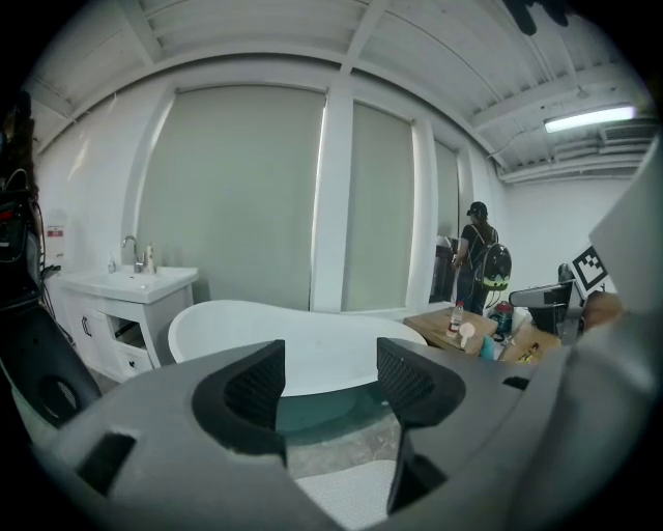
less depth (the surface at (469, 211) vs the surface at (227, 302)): The surface at (227, 302)
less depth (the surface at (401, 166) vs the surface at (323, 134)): The surface at (323, 134)
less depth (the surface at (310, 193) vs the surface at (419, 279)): The surface at (310, 193)
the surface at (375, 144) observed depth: 1.24 m
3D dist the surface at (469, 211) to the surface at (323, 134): 1.68 m
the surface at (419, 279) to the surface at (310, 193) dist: 1.27 m
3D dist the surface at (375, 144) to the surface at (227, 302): 1.78 m
